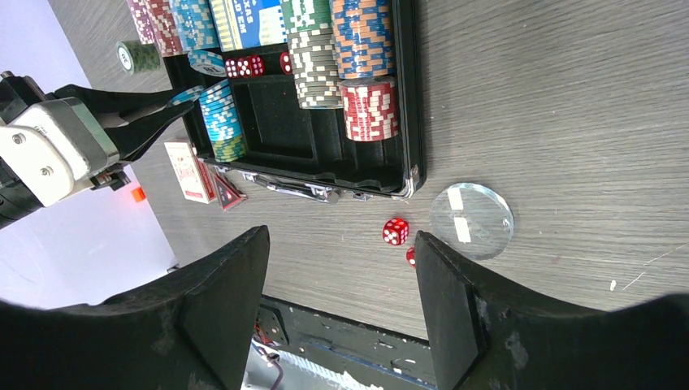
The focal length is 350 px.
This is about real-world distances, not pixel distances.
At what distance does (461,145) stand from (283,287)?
349 mm

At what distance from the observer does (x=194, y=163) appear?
47.9 cm

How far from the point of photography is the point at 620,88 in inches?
7.35

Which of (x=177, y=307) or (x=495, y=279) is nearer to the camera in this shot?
(x=177, y=307)

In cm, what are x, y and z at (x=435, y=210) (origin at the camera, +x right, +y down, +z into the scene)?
(7.2, 1.2, 28.7)

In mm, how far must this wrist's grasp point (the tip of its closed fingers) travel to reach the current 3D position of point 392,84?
127

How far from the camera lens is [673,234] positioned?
0.20 metres

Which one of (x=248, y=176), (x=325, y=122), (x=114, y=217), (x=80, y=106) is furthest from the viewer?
(x=114, y=217)

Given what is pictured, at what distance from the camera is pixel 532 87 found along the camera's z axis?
212 millimetres

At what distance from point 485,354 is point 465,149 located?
202 mm

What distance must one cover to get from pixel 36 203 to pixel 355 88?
0.24 m

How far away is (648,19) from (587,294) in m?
0.17

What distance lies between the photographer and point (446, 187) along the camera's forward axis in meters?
0.28

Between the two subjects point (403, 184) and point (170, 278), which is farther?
point (403, 184)

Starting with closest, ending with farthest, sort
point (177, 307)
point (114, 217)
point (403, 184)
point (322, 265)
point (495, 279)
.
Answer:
point (177, 307) < point (495, 279) < point (403, 184) < point (322, 265) < point (114, 217)

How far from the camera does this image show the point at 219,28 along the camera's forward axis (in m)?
0.32

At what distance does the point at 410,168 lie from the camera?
9.82 inches

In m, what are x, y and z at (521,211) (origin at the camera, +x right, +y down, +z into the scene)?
(0.124, 0.011, 0.248)

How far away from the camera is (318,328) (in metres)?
0.49

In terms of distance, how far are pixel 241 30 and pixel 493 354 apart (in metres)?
0.31

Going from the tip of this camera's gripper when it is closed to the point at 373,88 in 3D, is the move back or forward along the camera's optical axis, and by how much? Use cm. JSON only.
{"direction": "forward", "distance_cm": 7.9}

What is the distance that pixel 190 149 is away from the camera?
47.1 cm

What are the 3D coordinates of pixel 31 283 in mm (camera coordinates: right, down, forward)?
(-562, 155, 621)

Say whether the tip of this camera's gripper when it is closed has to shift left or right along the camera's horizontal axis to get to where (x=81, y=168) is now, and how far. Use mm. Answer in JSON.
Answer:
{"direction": "left", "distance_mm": 140}

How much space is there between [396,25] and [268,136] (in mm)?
200

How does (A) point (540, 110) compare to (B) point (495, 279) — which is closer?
(B) point (495, 279)

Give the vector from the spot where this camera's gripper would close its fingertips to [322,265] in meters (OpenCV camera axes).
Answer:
(-0.025, 0.066, 0.274)
